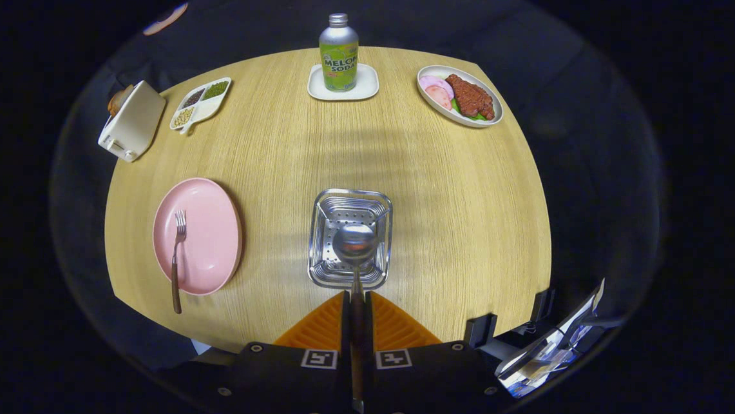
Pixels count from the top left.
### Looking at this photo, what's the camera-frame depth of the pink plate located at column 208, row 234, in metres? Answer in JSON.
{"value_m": 0.264}

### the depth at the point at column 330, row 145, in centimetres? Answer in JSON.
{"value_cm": 32.0}

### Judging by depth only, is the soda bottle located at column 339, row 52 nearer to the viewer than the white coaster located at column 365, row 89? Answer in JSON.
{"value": true}

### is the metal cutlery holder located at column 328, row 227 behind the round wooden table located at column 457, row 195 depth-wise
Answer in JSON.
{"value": false}

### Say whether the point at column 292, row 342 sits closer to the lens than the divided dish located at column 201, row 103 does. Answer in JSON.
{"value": true}

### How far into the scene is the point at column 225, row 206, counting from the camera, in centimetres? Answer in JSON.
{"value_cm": 27.3}

